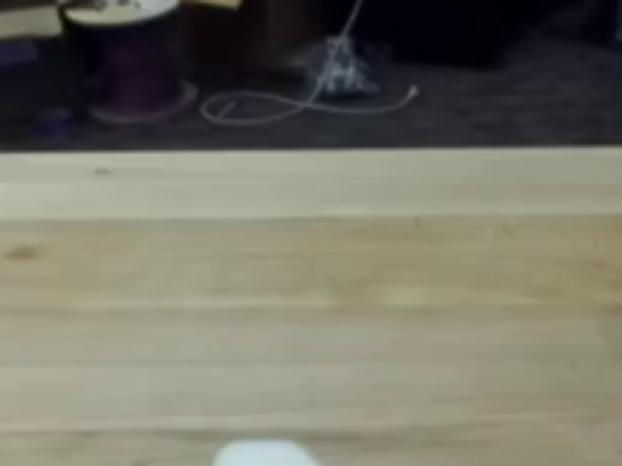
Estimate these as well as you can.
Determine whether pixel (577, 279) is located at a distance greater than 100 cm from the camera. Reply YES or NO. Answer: NO
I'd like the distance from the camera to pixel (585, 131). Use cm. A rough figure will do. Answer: 290 cm
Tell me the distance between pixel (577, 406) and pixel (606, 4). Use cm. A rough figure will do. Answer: 330 cm
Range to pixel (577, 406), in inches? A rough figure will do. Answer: 18 in
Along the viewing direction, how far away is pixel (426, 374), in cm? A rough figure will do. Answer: 48 cm
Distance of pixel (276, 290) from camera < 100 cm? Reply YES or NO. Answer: YES
